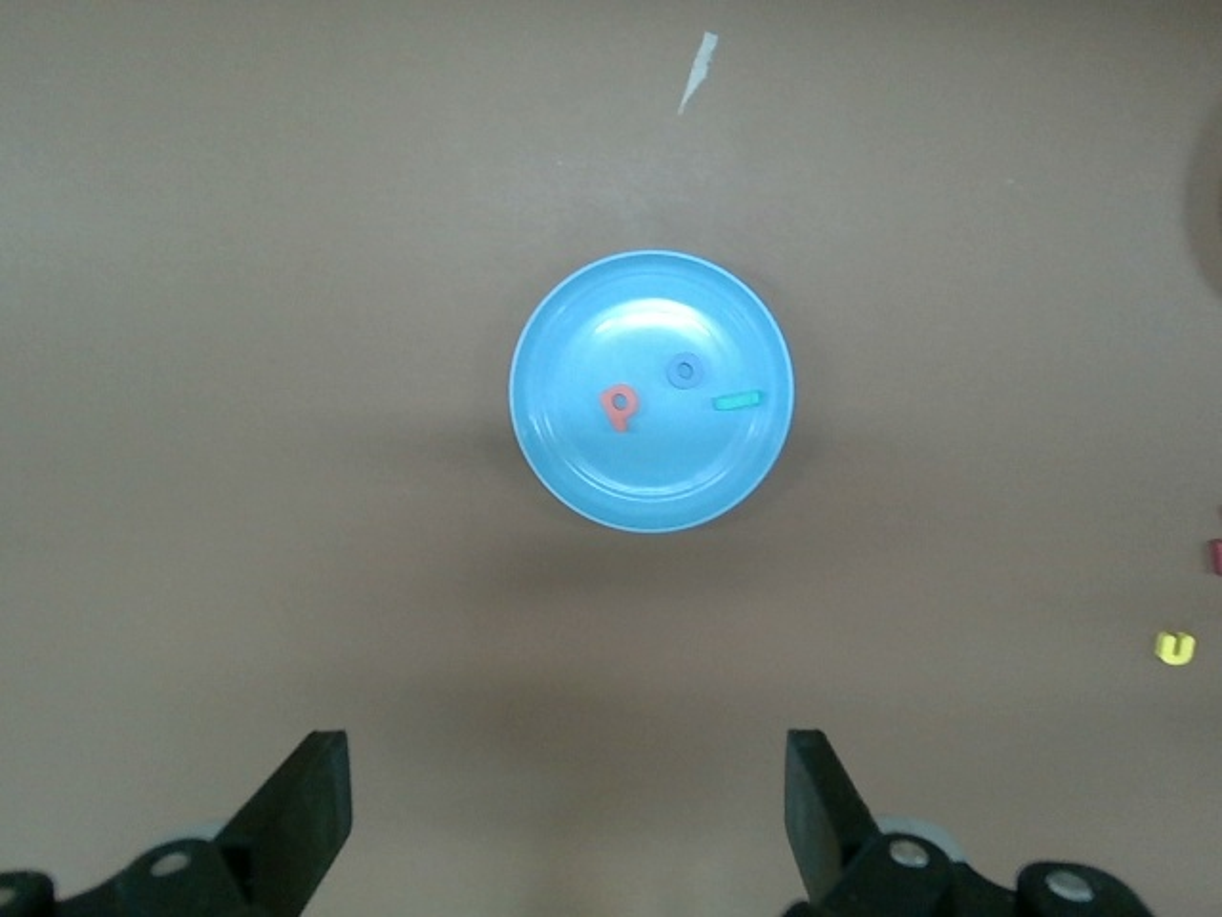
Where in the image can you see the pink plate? This photo doesn't show any pink plate.
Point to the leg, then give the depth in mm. This image doesn't seem to have a leg in it.
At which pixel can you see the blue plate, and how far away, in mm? (650, 480), 544 mm
